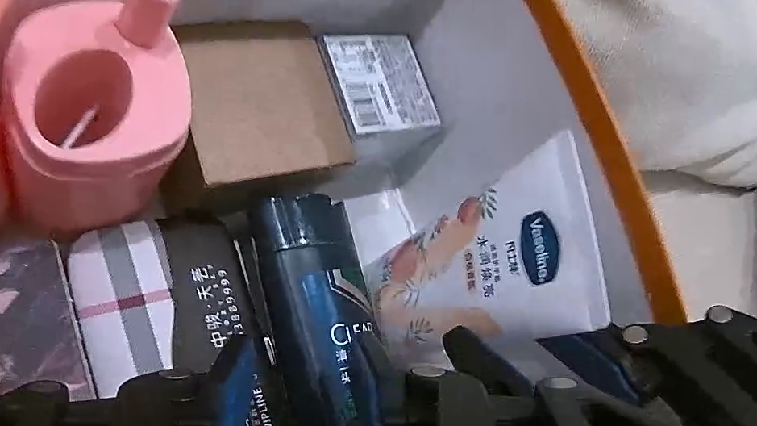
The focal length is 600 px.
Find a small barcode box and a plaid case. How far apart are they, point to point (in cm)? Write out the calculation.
Small barcode box: at (378, 81), depth: about 21.4 cm
Plaid case: at (131, 303), depth: about 16.8 cm
Difference across the image: about 10.6 cm
Depth difference = 21.4 - 16.8 = 4.6 cm
Distance = sqrt(difference across the image^2 + depth difference^2) = sqrt(10.6^2 + 4.6^2) = 11.6 cm
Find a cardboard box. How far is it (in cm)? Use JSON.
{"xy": [260, 102], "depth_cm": 18.6}
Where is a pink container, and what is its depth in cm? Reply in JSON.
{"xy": [94, 117], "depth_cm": 14.8}
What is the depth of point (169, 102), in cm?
14.7
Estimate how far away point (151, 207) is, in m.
0.189
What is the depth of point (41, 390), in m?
0.088
